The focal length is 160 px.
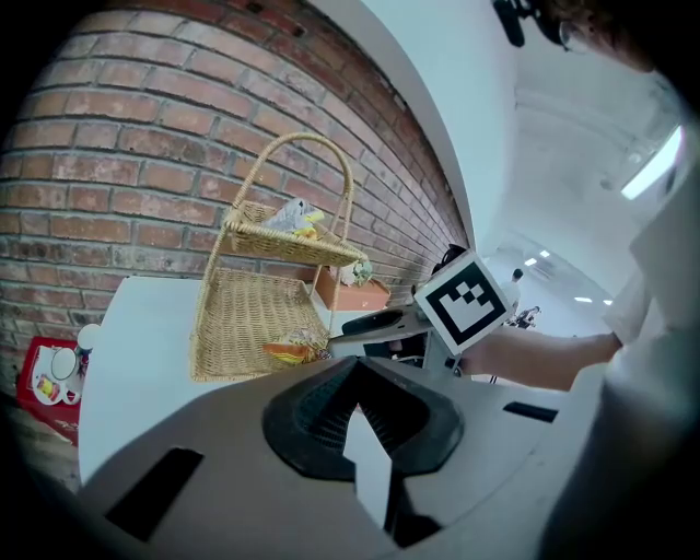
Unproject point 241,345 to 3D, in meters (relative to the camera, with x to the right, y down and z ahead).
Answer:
(-0.179, 0.108, 0.223)

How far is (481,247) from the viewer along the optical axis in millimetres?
2098

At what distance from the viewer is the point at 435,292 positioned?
126 mm

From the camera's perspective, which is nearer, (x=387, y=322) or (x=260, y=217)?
(x=387, y=322)

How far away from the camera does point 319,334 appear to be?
307mm

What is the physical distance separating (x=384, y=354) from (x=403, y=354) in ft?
0.06

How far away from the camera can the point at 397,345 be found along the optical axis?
0.16 meters

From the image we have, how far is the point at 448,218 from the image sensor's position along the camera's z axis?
3.497 ft

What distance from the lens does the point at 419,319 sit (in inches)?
6.11

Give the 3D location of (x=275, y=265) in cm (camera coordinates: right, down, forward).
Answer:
(-22.3, -3.6, 44.1)

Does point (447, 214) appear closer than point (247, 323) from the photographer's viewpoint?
No

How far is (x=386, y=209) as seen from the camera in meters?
0.62

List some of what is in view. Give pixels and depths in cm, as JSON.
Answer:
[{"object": "basket", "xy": [257, 313], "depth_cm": 30.1}]

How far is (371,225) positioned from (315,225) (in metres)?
0.34

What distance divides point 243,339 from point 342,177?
46.3cm

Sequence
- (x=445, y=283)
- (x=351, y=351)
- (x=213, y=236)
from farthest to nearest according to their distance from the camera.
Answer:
(x=213, y=236) > (x=351, y=351) > (x=445, y=283)

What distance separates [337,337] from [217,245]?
0.18 metres

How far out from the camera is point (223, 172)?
24.7cm
